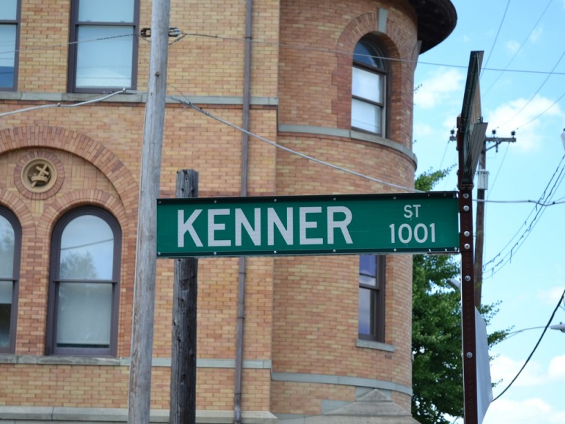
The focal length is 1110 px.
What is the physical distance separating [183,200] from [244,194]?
870 centimetres

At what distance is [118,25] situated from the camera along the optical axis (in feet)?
60.5

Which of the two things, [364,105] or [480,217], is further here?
[480,217]

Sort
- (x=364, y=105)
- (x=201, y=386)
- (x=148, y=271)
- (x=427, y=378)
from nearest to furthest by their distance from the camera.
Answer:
(x=148, y=271), (x=201, y=386), (x=364, y=105), (x=427, y=378)

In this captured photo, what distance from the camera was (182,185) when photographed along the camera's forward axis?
11161 mm

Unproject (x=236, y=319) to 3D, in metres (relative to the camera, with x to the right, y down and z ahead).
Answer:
(-0.72, 1.69, 17.47)

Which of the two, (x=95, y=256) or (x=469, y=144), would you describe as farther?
(x=95, y=256)

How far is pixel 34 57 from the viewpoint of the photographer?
59.5ft

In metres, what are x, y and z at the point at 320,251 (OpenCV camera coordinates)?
(0.30, 0.31, 8.69)

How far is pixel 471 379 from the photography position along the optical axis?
286 inches

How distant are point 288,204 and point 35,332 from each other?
968 cm

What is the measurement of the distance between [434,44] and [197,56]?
6.63 metres

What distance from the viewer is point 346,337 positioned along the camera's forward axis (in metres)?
19.1

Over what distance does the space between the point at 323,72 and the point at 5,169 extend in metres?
5.86

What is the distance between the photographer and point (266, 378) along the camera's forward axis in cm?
1737

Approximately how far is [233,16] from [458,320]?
750 inches

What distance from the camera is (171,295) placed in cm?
1747

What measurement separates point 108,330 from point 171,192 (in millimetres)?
2411

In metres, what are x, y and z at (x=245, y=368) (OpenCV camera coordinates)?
(-0.57, 2.44, 17.34)

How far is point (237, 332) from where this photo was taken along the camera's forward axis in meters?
17.4

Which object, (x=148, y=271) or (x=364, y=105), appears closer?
(x=148, y=271)

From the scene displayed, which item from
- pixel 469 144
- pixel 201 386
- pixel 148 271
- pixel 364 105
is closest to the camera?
pixel 469 144

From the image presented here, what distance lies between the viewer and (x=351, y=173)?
19.5m
